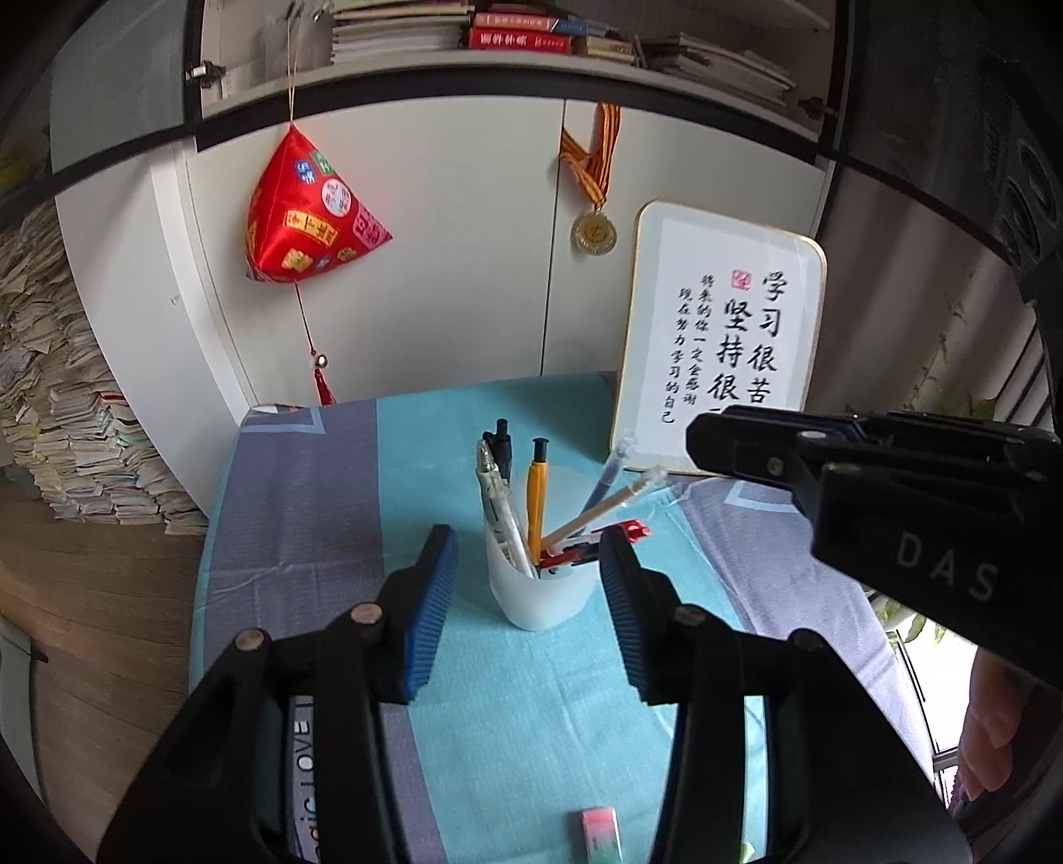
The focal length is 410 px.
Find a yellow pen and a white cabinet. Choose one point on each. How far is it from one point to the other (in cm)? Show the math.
Yellow pen: pixel (535, 504), depth ≈ 23.0 cm
White cabinet: pixel (432, 252), depth ≈ 51.7 cm
Difference in the image plane ≈ 32.6 cm
Depth difference = 51.7 − 23.0 = 28.7 cm
Total distance = √(difference in the image plane² + depth difference²) = √(32.6² + 28.7²) = 43.4 cm
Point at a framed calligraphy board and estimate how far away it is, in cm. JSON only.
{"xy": [723, 339], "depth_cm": 32.5}
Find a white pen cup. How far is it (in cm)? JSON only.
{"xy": [542, 595], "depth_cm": 21.4}
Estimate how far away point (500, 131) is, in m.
0.414
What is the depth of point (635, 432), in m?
0.358
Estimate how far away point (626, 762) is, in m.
0.195
